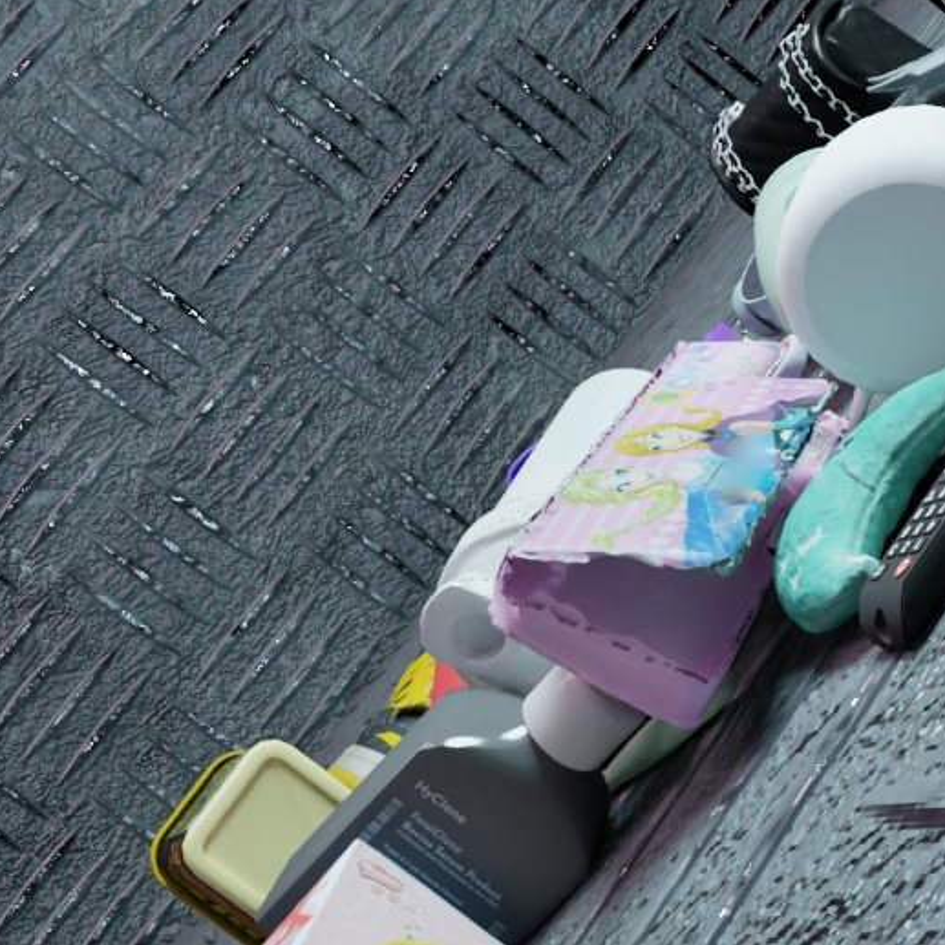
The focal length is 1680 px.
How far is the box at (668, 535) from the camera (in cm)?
62.5
